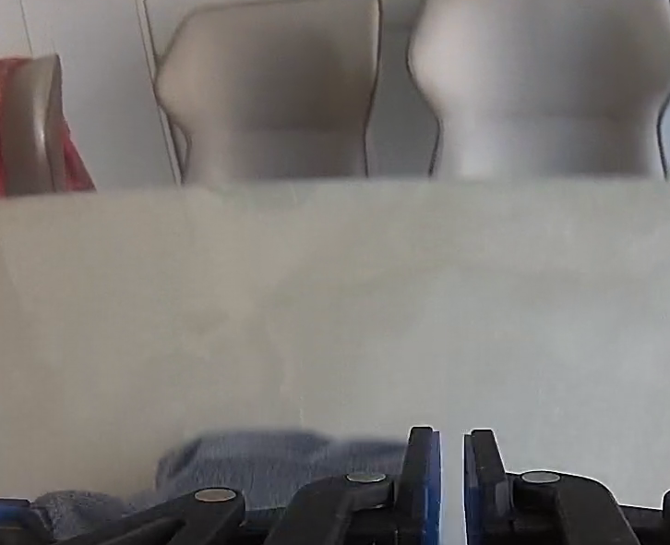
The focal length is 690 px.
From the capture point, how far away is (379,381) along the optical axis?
41.4 centimetres

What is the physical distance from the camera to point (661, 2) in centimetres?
96.2

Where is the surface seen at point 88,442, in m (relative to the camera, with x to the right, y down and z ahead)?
(-0.159, 0.105, 0.411)

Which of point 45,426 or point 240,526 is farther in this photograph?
point 45,426

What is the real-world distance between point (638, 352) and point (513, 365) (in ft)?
0.254

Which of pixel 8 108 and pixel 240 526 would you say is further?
pixel 8 108

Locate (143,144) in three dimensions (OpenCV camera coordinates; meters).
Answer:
(-0.469, -0.306, 1.614)

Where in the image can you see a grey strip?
(254, 462)

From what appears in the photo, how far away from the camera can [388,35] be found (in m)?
1.292

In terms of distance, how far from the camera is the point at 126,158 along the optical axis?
1649 mm

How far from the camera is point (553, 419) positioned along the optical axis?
355mm

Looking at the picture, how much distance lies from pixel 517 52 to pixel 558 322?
770 mm

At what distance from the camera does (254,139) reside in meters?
1.280

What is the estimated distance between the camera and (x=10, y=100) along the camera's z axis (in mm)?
1185

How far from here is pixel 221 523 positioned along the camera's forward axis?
0.279ft

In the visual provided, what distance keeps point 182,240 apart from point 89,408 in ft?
0.775

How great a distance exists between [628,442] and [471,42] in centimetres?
89.6

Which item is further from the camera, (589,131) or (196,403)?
(589,131)
